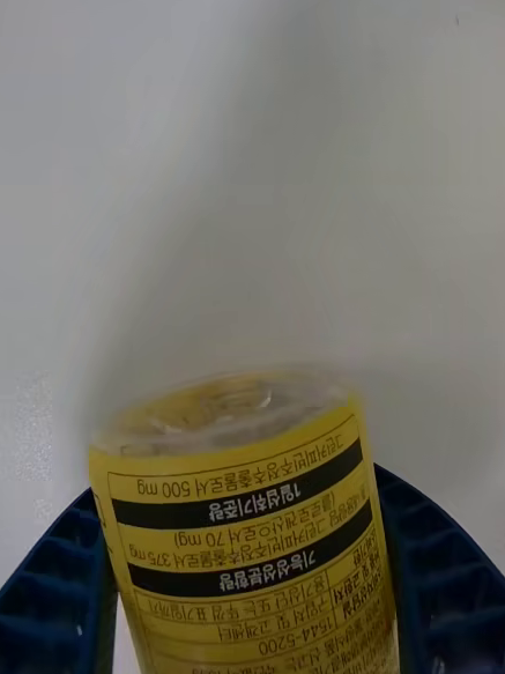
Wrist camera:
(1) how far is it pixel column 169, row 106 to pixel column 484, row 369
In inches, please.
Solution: 4.9 in
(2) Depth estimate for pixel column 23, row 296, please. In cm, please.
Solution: 13.1 cm
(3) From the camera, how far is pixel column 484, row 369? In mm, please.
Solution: 143 mm
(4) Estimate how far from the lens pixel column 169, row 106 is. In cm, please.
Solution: 12.8 cm
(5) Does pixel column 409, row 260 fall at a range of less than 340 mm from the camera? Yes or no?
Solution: yes
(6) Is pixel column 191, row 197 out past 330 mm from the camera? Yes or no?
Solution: no
